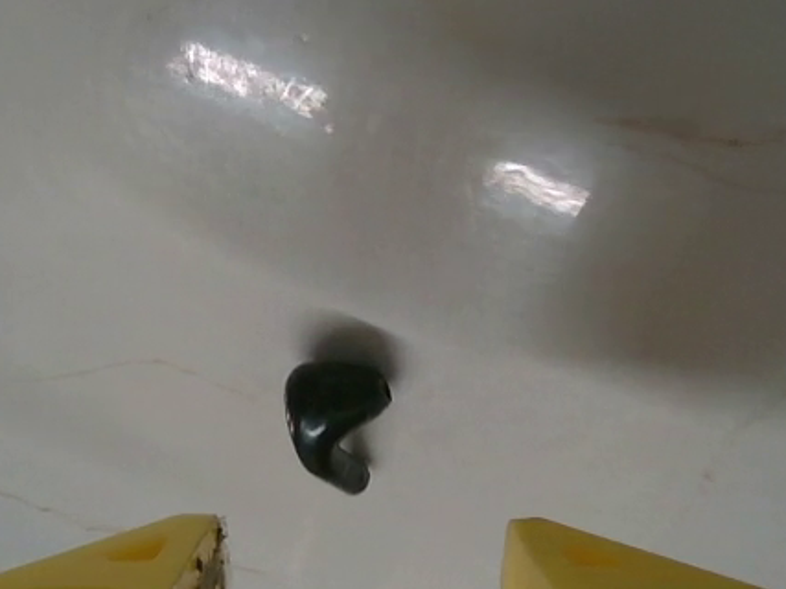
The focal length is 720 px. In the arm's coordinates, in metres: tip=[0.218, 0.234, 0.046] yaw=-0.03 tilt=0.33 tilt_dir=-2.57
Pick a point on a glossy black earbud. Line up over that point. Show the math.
Glossy black earbud: at (330, 396)
Spot straight below the gripper: (414, 390)
Error right in the image ≈ -0.012 m
Error up in the image ≈ 0.004 m
Image right, in the arm's axes = (cos(yaw), sin(yaw)) = (cos(-0.03), sin(-0.03)) = (1.000, -0.030)
Image up, in the arm's axes = (-sin(yaw), cos(yaw)) = (0.030, 1.000)
Move = error right × image right + error up × image up = -0.012 × (1.000, -0.030) + 0.004 × (0.030, 1.000) = (-0.012, 0.004) m
Goal = tip + move = (0.218, 0.234) + (-0.012, 0.004) = (0.206, 0.238) m
Distance to move = √((-0.012)² + 0.004²) = 0.013 m
Lined up to begin with (within 0.02 m)? 0.013 < 0.02, so yes
